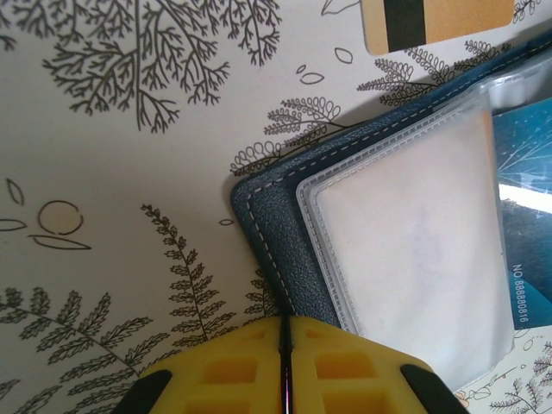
- the blue plastic card located at <526, 172> distance to camera: 10.8 centimetres
- distance from camera to point <250, 45>: 7.2 centimetres
- depth at point <306, 290>: 8.9 centimetres
- point <64, 382> distance from the blue plastic card located at <526, 172>: 14.2 centimetres
